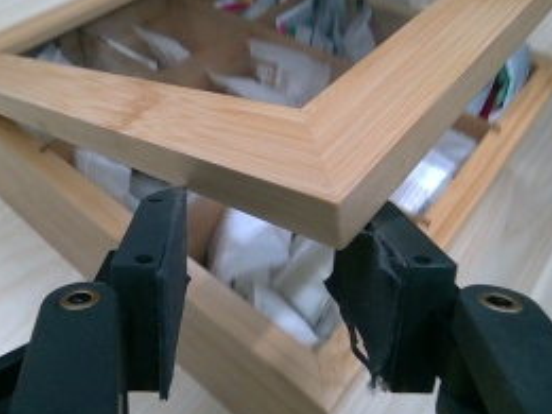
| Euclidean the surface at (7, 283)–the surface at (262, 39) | 0.19 m |
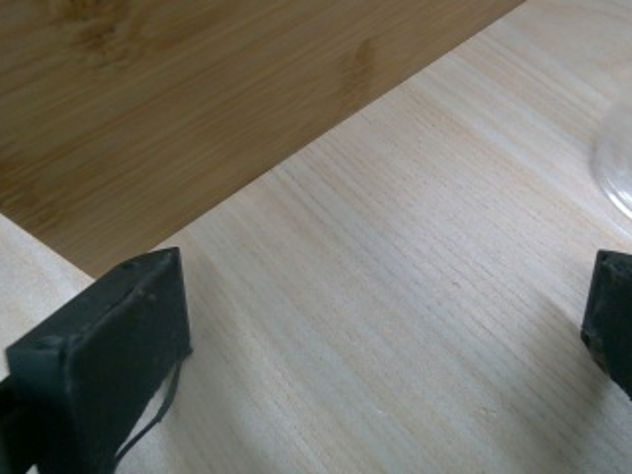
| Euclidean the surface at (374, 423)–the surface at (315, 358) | 0.02 m |
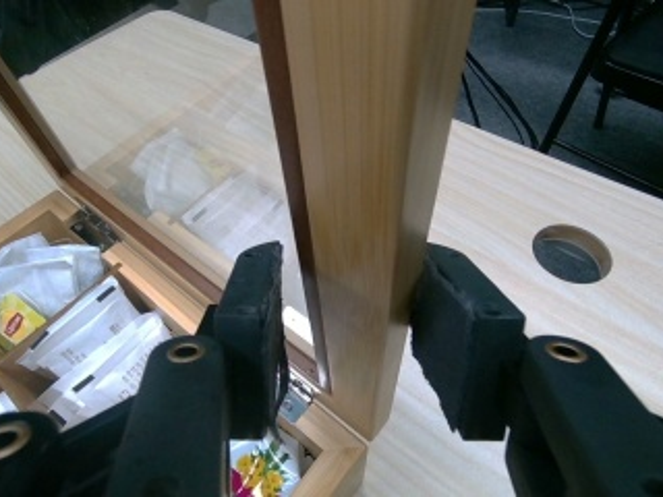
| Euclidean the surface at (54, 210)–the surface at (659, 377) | 0.36 m |
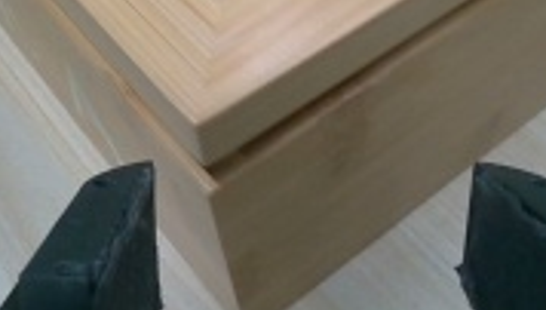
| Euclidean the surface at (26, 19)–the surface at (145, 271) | 0.12 m |
